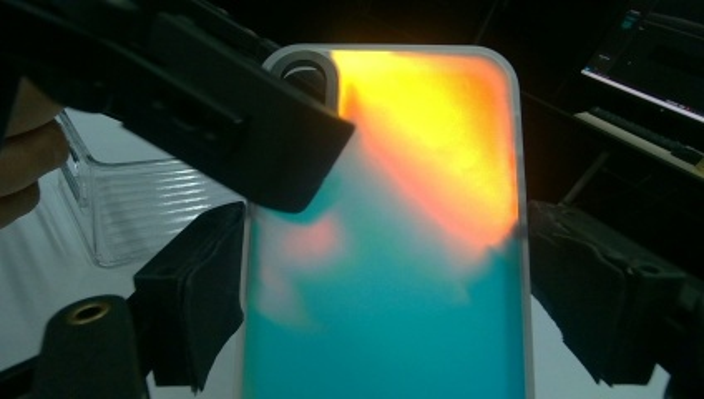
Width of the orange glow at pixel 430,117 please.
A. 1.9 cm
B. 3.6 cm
B. 3.6 cm
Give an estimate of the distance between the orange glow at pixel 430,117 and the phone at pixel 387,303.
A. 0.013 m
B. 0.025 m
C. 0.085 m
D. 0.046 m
D. 0.046 m
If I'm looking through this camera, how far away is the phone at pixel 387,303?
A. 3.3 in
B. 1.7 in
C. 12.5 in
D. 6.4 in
A. 3.3 in
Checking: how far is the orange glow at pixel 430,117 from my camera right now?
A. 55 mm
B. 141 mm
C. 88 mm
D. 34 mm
C. 88 mm
